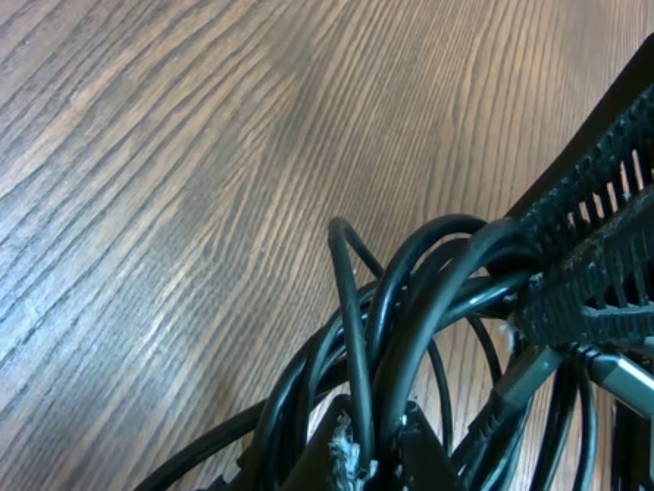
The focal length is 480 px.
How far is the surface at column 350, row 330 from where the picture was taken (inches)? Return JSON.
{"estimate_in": 3.7}
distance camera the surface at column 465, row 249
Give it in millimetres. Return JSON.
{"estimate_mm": 101}
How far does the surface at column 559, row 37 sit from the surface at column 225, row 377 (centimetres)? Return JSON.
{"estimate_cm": 42.1}
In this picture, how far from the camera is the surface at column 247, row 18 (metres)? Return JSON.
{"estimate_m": 0.258}
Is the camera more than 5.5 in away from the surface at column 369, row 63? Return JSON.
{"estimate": true}
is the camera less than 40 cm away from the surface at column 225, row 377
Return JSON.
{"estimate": true}
